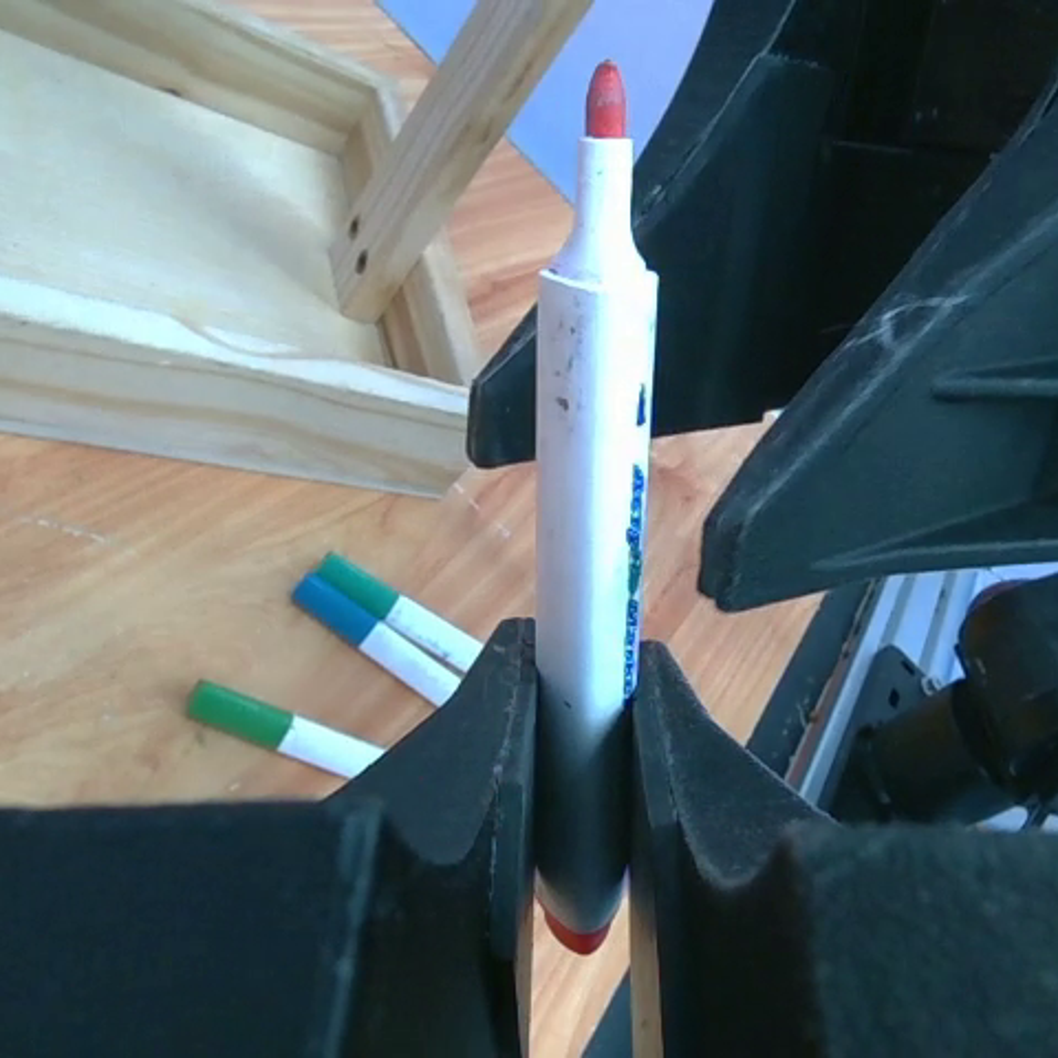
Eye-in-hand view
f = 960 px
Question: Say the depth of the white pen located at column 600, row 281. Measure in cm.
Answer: 9.2 cm.

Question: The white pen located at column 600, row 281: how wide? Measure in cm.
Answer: 1.2 cm.

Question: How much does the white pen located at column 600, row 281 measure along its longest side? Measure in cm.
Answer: 10.5 cm.

